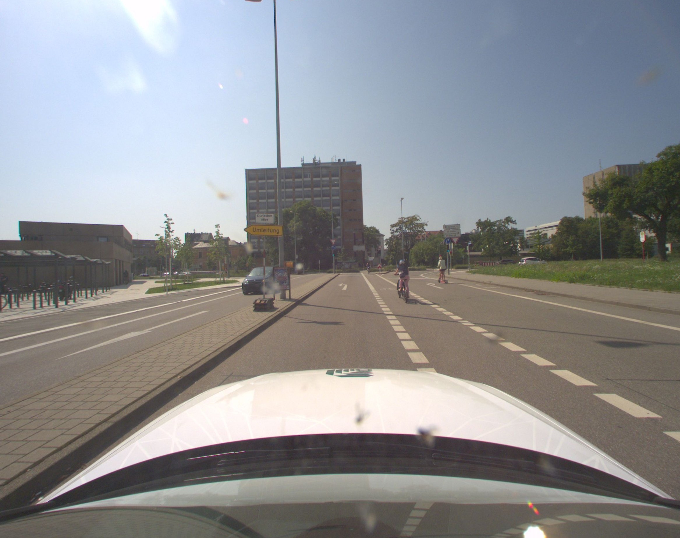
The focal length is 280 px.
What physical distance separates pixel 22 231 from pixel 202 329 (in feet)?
139

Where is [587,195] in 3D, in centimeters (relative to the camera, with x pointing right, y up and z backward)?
(2643, 769, -2931)

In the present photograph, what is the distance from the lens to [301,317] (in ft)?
26.5

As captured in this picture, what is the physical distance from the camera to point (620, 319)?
7.12 m

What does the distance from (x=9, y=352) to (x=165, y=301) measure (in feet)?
27.8

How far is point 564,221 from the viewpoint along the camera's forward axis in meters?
67.8

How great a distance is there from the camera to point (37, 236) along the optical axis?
33.0 metres

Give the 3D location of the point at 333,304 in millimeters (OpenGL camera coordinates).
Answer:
(-234, -1284, -10549)

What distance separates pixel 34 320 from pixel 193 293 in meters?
7.94

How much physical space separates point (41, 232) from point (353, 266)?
56.9 meters

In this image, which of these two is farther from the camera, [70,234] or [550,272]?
[70,234]

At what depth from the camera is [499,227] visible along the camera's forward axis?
68600 mm

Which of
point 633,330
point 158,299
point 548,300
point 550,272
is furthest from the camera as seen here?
point 550,272

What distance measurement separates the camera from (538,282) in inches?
649

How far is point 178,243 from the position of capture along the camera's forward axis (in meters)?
23.2

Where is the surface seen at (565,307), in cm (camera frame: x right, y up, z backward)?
(723, -122, -890)

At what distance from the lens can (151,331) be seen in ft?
22.2

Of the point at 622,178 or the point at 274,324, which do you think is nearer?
the point at 274,324

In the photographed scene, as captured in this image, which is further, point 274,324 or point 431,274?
point 431,274

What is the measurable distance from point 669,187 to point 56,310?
43414 millimetres

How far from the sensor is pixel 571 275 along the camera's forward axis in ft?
50.1

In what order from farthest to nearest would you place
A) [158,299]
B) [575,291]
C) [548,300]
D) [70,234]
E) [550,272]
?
[70,234]
[550,272]
[158,299]
[575,291]
[548,300]

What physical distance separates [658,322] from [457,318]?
456 cm
